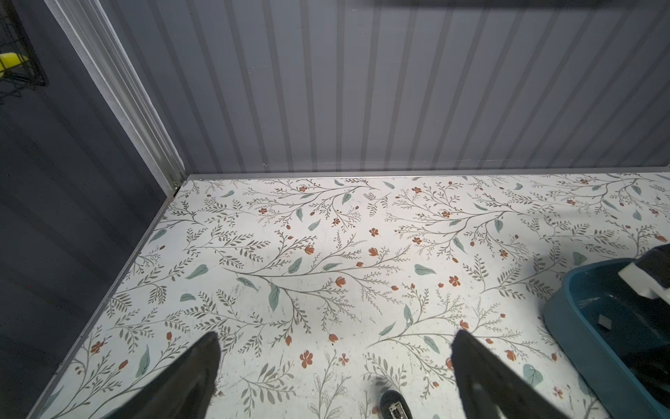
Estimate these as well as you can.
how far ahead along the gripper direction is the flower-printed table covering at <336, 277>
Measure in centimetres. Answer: 21.7 centimetres
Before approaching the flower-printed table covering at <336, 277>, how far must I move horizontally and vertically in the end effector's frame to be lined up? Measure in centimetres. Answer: right by 0.5 centimetres, down by 16.0 centimetres
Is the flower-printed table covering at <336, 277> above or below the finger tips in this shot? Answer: above
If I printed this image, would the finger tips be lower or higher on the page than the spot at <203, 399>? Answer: higher
